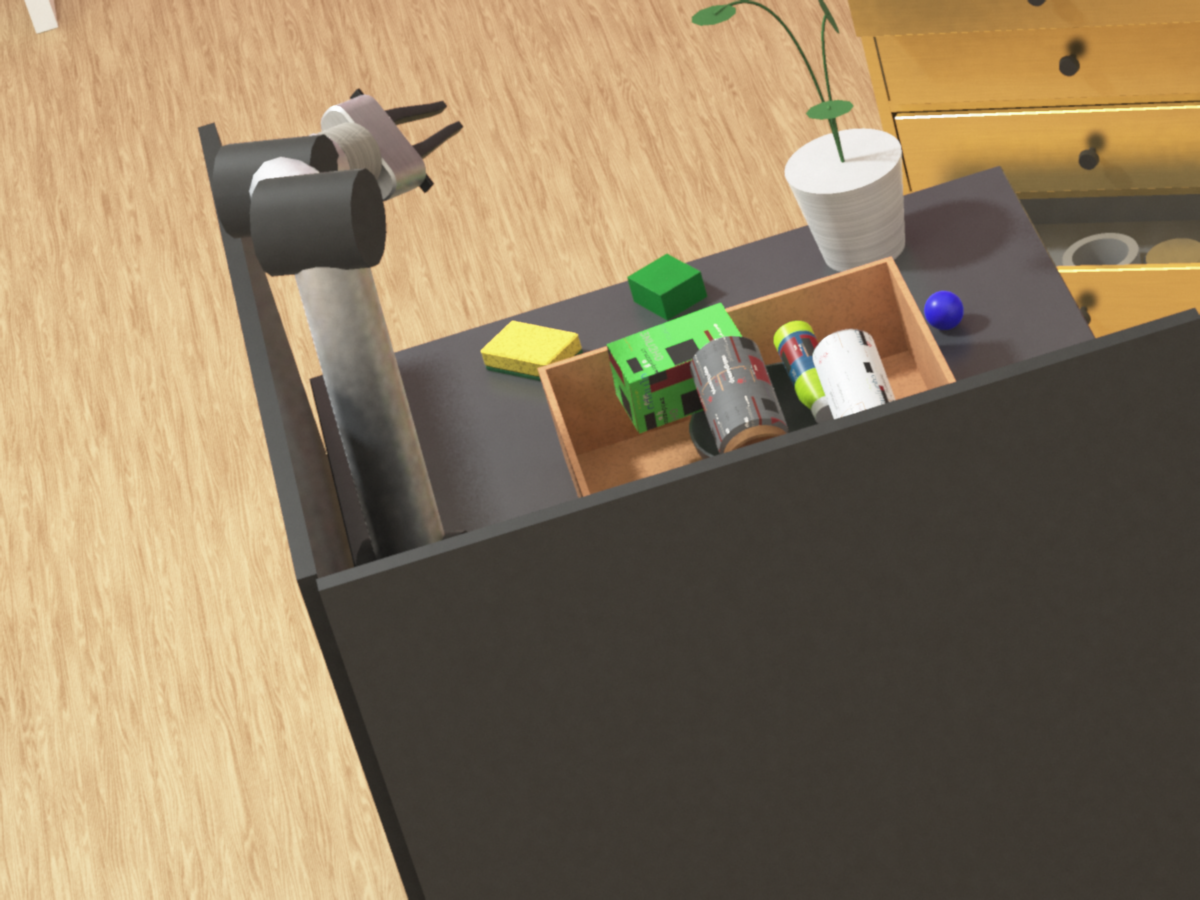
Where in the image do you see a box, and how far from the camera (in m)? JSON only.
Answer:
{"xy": [664, 366], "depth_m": 4.551}

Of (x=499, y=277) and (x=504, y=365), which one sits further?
(x=499, y=277)

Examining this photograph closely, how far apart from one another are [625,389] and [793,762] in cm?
54.6

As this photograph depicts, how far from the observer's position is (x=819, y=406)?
4.538 meters

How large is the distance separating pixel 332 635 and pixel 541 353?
85.7 cm

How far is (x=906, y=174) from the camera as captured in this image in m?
5.778

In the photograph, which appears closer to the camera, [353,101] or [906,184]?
[353,101]

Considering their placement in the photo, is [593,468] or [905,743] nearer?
[905,743]

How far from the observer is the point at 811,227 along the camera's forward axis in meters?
4.882

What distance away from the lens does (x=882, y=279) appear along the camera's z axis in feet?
15.352

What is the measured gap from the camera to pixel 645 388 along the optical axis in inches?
179.27

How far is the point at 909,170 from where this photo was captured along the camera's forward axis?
5754 mm

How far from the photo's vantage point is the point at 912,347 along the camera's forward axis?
4.681 meters

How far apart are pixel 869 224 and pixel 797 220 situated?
5.065 feet

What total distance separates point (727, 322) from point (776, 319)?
0.357ft

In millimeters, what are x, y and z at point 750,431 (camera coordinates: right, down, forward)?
(154, -19, 4431)

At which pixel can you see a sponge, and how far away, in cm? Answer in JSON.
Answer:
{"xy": [529, 349], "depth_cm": 487.4}

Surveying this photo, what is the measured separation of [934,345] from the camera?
4.513 metres

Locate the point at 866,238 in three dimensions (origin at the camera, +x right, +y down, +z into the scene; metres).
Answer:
(0.298, -0.237, 4.858)
